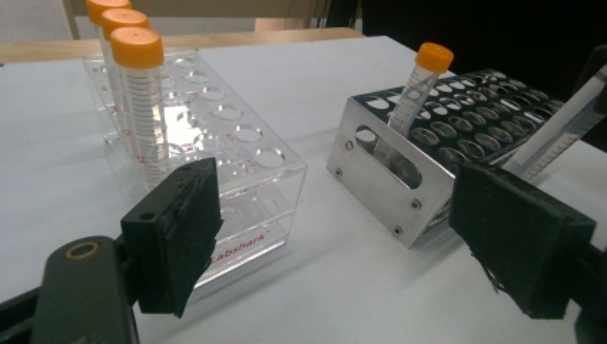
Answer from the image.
<question>How do the test tube at (x=138, y=52) and the orange cap at (x=435, y=56) compare, which is closer to the camera? Tell me briefly.</question>
<answer>The test tube is closer.</answer>
<question>open gripper how much for the orange cap at (x=435, y=56) in cm? Tell me briefly.</question>
<answer>Probably around 2.1 centimeters.</answer>
